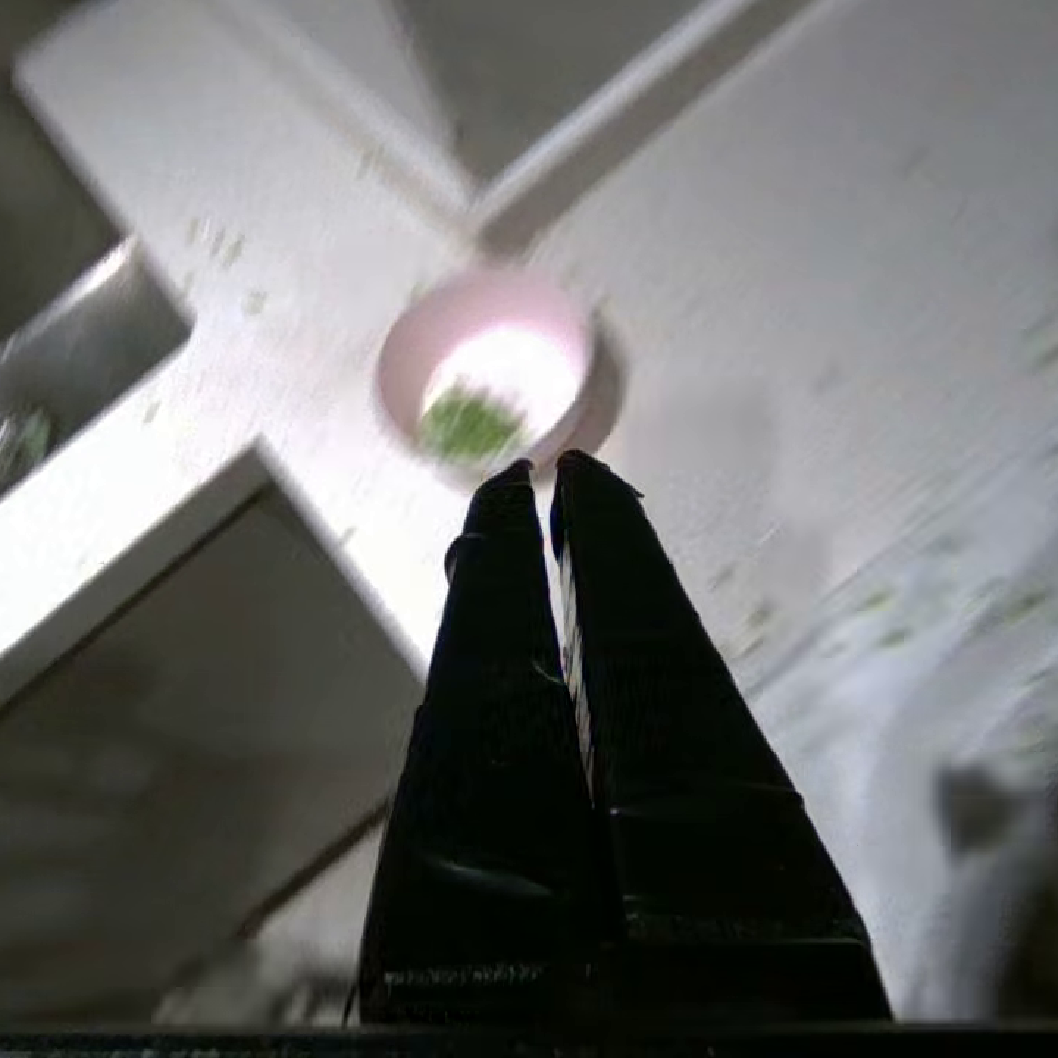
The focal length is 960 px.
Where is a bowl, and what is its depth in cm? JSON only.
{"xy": [488, 360], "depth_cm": 54.7}
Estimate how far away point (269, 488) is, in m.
0.632
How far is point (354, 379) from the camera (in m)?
0.572
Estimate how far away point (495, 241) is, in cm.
55.1
